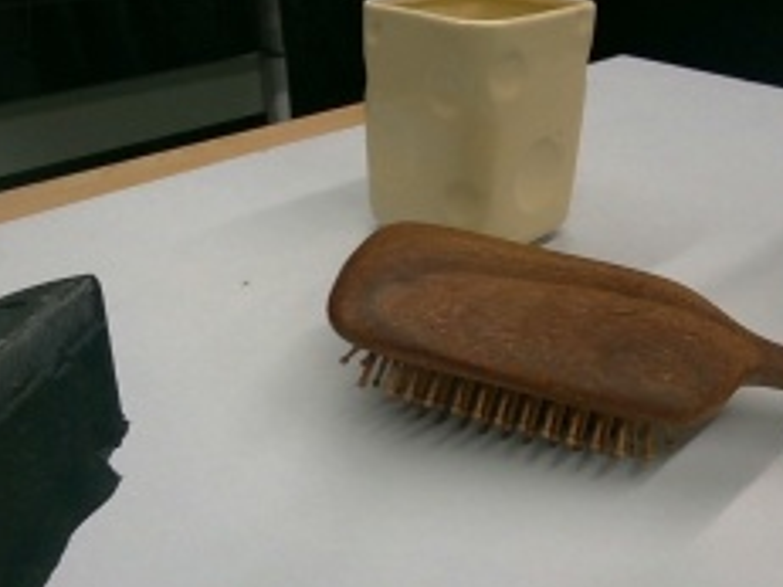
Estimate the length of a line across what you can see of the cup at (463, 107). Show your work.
Physical size ≈ 10.1 cm
Edge pixels: (363, 95), (581, 122)
Size in pixels = √((581 - 363)² + (122 - 95)²) = 220 px
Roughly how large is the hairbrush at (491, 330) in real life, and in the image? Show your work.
Physical size ≈ 12.6 cm
Edge pixels: (334, 291), (732, 391)
Size in pixels = √((732 - 334)² + (391 - 291)²) = 410 px
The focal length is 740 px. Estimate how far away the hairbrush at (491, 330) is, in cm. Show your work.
Depth = focal length × physical size / size in pixels = 740 × 12.6 / 410 = 22.7 cm
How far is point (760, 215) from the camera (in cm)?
40.1
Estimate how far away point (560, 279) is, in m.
0.246
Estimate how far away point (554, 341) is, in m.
0.223
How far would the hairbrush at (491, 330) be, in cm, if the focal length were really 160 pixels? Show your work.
Depth = focal length × physical size / size in pixels = 160 × 12.6 / 410 = 4.9 cm
